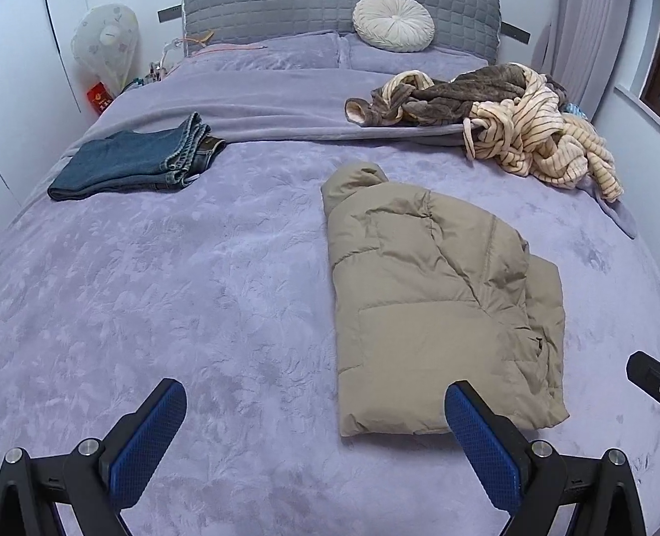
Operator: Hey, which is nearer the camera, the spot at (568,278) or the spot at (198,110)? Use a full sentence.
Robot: Out of the spot at (568,278) and the spot at (198,110), closest to the camera is the spot at (568,278).
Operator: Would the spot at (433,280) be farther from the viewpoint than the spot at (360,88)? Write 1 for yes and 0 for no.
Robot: 0
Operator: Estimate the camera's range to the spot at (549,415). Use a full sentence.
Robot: In this image, the depth of the spot at (549,415) is roughly 234 millimetres.
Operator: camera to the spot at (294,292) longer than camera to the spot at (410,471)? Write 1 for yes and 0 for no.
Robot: 1
